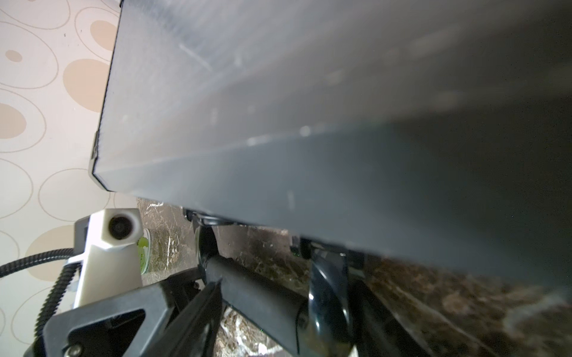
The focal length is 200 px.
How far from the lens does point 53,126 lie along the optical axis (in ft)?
1.305

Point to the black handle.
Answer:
(256, 291)

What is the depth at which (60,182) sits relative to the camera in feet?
1.332

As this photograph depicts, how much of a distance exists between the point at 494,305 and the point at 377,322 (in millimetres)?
49

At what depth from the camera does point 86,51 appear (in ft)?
1.408

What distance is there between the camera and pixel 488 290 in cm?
7.8

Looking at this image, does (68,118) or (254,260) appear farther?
(68,118)

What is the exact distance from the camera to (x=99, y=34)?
444 millimetres

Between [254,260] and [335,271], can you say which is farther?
[254,260]

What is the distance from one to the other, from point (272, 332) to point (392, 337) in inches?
2.27

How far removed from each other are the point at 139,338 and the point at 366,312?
125mm

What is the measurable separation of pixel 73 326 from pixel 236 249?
0.357 ft

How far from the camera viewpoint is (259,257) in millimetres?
165

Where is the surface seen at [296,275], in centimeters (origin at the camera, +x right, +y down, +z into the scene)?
(0.8, 6.3, 13.8)

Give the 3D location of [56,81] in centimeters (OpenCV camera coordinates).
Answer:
(-45.6, -18.0, 39.9)

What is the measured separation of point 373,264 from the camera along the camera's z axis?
0.107m

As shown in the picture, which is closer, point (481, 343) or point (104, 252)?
point (481, 343)

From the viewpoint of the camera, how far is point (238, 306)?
114 millimetres
